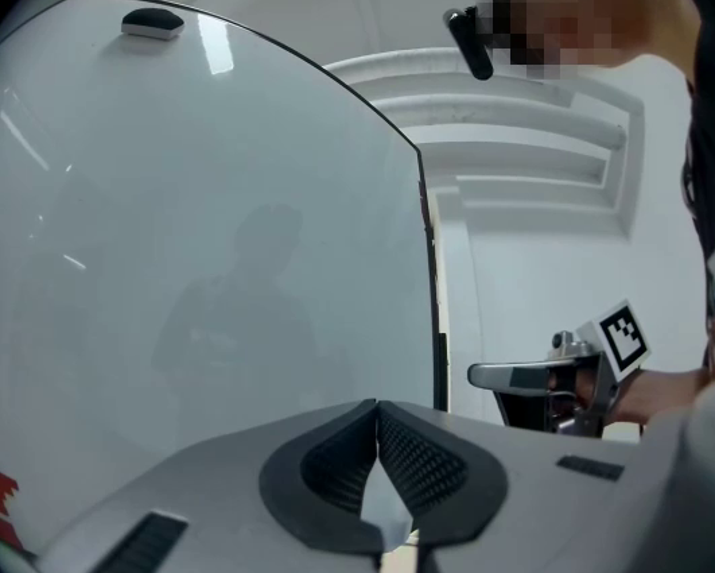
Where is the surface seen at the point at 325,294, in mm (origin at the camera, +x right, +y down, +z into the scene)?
(-39, 10, 247)

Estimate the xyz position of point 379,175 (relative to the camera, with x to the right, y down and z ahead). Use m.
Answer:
(0.041, -0.226, 0.388)

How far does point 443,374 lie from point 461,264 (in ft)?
1.537

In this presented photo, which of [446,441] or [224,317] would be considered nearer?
[446,441]

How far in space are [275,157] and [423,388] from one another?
42.9cm

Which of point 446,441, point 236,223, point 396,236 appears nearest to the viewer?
point 446,441

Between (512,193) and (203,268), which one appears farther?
(512,193)

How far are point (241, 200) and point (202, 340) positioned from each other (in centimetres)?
15.1

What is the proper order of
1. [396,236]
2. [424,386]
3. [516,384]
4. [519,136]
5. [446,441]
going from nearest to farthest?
[446,441], [516,384], [424,386], [396,236], [519,136]

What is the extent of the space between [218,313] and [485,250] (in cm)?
86.1

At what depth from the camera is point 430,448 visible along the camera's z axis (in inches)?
2.25

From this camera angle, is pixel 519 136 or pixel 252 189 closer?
pixel 252 189

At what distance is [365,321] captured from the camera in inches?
10.90

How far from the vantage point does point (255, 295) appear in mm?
195

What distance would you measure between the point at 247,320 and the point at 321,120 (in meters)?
0.363

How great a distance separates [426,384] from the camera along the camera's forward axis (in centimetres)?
33.0

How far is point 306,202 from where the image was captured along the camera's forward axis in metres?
0.260

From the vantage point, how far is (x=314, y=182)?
27.7 centimetres

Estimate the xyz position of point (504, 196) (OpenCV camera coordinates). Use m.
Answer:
(0.675, -0.437, 0.777)

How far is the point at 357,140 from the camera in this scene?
1.225 feet

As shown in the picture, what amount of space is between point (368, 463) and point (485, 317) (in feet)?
2.333

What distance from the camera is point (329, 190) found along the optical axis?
291 mm

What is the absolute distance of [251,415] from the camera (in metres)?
0.160
